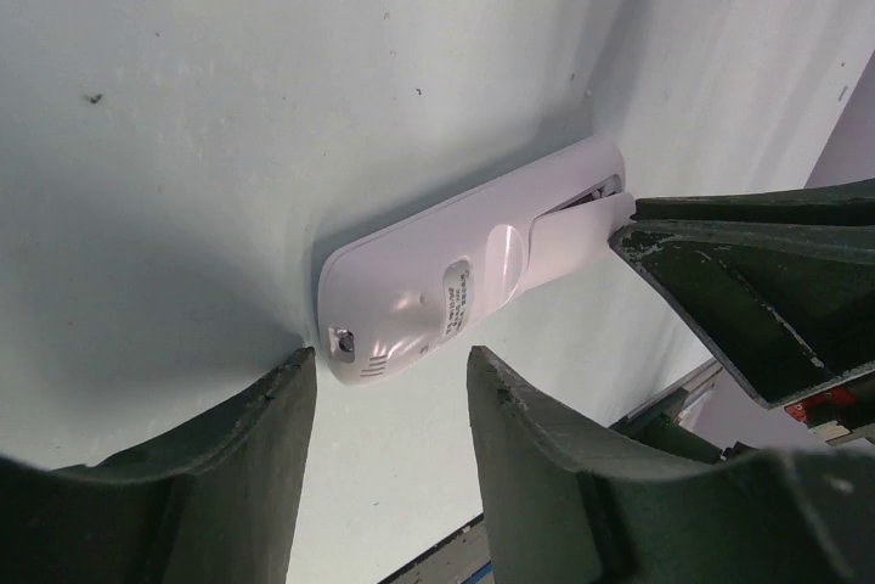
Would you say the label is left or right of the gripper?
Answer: Right
